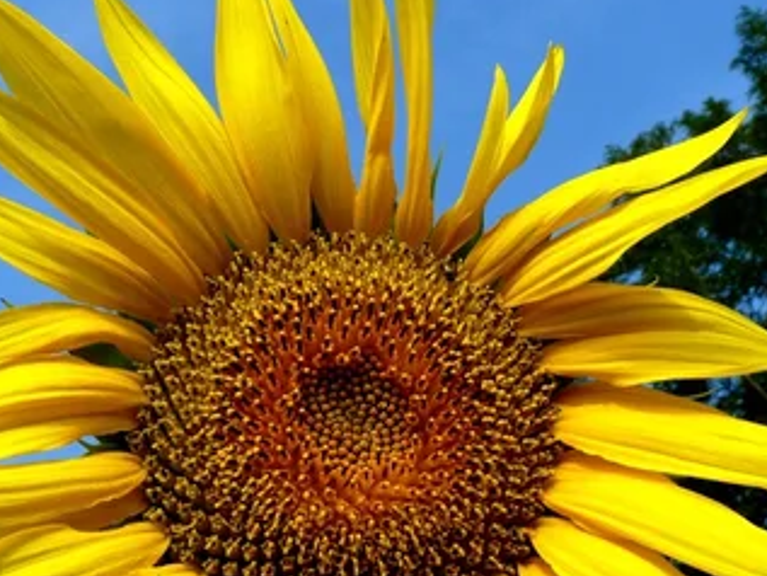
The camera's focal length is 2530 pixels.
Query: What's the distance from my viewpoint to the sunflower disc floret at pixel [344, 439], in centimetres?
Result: 70 centimetres
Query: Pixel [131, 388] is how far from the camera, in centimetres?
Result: 68 centimetres
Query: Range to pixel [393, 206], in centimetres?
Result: 70 centimetres
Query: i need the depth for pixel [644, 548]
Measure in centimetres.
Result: 67 centimetres
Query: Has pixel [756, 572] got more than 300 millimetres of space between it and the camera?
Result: yes
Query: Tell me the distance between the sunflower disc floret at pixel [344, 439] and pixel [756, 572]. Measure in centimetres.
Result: 12 centimetres
